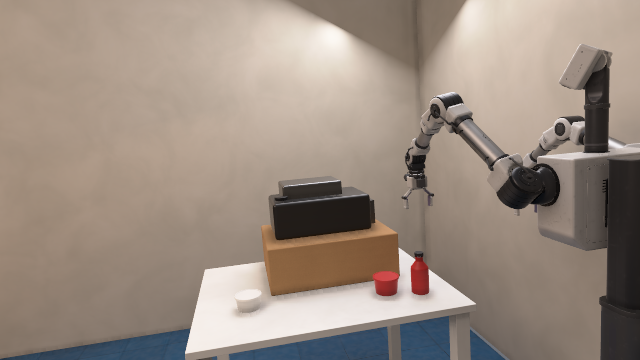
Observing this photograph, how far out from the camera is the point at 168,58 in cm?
289.8

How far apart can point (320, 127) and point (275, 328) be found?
1906mm

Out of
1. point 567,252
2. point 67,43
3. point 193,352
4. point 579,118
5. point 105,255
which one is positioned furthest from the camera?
point 105,255

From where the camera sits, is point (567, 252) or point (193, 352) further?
point (567, 252)

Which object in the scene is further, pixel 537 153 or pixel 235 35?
pixel 235 35

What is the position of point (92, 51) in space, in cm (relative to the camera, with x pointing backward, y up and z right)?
(-279.8, 88.5, -156.6)

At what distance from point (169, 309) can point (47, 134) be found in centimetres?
152.5

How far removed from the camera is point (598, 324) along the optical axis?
179.5cm

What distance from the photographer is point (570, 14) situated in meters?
1.78

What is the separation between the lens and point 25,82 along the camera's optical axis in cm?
274.1

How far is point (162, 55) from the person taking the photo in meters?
2.89

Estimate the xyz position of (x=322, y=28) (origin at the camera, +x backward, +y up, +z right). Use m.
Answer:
(-3.086, 1.150, 0.019)

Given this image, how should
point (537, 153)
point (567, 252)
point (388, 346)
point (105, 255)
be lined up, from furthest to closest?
1. point (105, 255)
2. point (388, 346)
3. point (567, 252)
4. point (537, 153)

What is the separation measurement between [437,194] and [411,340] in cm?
110.1

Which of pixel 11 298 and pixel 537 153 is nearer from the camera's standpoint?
pixel 537 153

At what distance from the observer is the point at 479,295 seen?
8.930 ft

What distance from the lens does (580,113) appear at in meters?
1.78

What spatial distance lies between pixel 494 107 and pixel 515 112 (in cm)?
18.7

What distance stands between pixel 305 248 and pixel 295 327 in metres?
0.39

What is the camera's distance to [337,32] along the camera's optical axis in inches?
122.49

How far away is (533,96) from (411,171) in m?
0.88

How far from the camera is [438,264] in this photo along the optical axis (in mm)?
3274

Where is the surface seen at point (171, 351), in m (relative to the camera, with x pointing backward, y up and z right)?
(-2.843, -1.200, -1.039)
